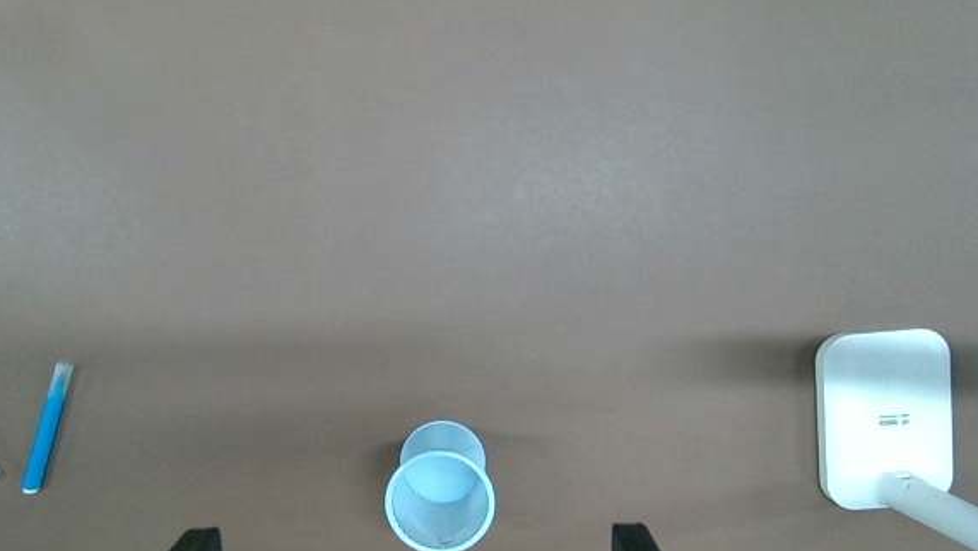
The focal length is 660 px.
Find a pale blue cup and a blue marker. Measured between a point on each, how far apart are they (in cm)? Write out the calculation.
Pale blue cup: pixel (443, 486), depth ≈ 62.1 cm
Blue marker: pixel (50, 425), depth ≈ 63.1 cm
Gap across the image ≈ 38.2 cm
Depth gap = 63.1 − 62.1 = 1.0 cm
Distance = √(gap across the image² + depth gap²) = √(38.2² + 1.0²) = 38.2 cm
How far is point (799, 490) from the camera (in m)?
0.64
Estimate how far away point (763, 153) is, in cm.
61.2
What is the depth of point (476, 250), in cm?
62.3
